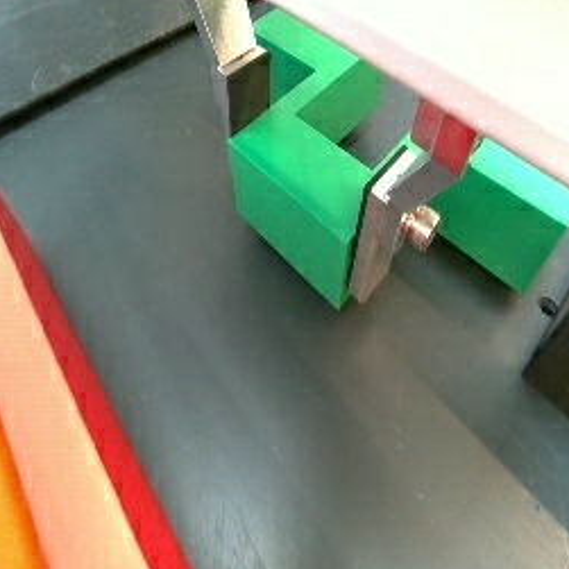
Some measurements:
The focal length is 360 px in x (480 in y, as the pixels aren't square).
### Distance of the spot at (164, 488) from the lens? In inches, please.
4.6 inches

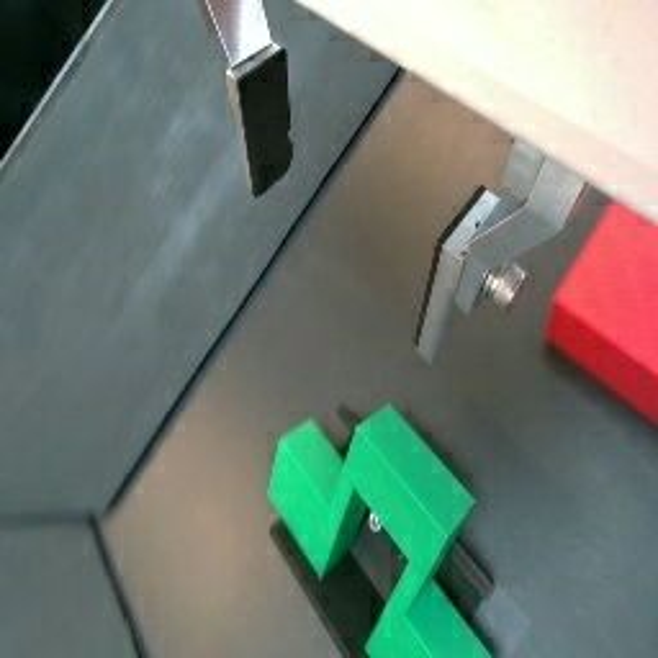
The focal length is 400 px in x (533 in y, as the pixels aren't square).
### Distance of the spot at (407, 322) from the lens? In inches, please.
12.6 inches

